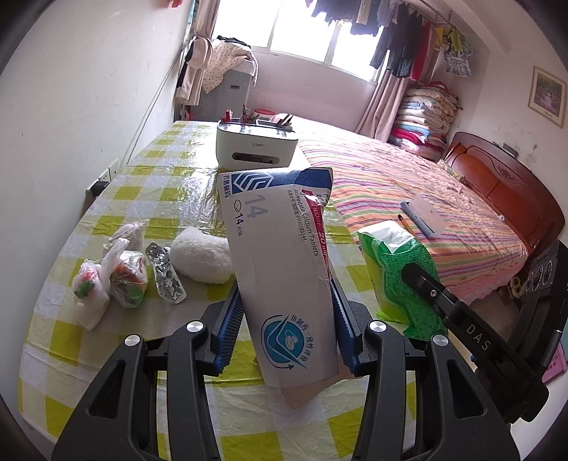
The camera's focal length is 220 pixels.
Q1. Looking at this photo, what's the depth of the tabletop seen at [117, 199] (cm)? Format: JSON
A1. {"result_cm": 35.5}

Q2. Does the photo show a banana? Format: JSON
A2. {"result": false}

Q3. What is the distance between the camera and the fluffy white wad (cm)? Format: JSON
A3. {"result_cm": 25.4}

